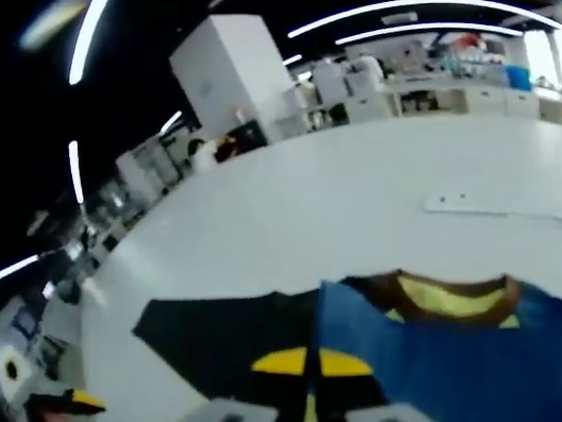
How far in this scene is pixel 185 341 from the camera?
25.1 centimetres

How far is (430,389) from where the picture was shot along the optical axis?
0.095 m

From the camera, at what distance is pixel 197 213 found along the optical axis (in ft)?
2.297

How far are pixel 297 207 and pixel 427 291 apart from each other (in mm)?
287

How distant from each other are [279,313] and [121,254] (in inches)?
40.87

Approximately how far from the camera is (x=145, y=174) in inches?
189.03

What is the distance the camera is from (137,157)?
4.645m

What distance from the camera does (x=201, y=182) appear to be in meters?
1.133

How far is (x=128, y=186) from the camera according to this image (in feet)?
14.762

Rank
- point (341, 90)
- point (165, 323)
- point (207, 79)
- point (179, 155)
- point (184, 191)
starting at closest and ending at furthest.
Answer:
1. point (165, 323)
2. point (184, 191)
3. point (341, 90)
4. point (207, 79)
5. point (179, 155)

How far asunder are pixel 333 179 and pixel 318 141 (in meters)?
0.354

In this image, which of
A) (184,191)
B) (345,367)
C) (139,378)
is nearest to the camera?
(345,367)

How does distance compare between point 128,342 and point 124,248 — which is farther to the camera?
point 124,248

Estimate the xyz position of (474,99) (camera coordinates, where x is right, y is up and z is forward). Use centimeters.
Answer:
(158.7, 107.6, 121.1)

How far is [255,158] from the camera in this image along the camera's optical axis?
3.127 ft

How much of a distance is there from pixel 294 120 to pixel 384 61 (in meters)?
3.335

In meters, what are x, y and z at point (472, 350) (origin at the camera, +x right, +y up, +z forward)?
(0.146, -0.102, 0.099)

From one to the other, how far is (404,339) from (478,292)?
8.5 cm

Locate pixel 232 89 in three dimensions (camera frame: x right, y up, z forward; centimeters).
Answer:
(-61.5, 147.0, 237.4)

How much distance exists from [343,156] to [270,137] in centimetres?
216.2

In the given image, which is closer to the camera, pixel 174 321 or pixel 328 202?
pixel 174 321

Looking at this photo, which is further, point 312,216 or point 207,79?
point 207,79

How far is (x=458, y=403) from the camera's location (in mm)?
72
